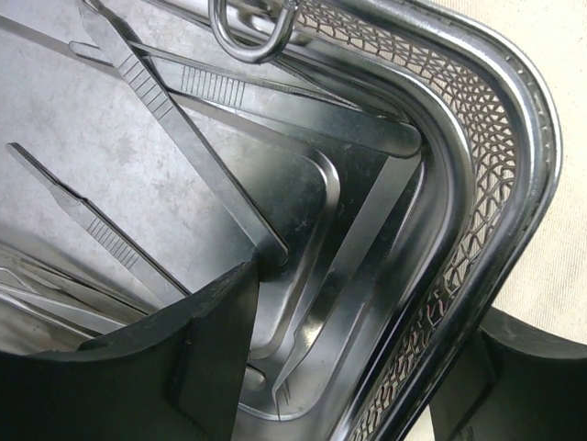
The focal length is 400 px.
lateral move to align with the tweezers located at 104,27	left 3.2 in
end effector advance needed to reach the tweezers located at 104,27	2.3 in
